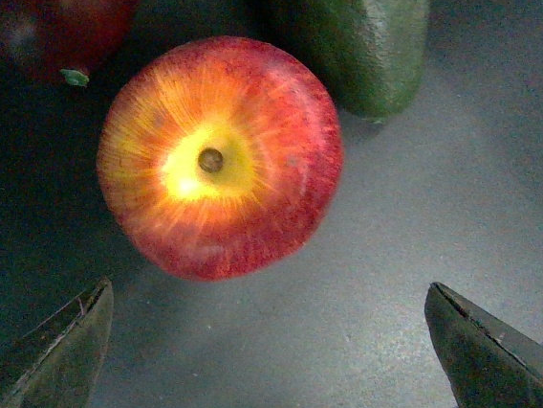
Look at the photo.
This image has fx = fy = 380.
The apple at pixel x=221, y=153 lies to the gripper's left.
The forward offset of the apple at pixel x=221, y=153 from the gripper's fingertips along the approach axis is 1 in.
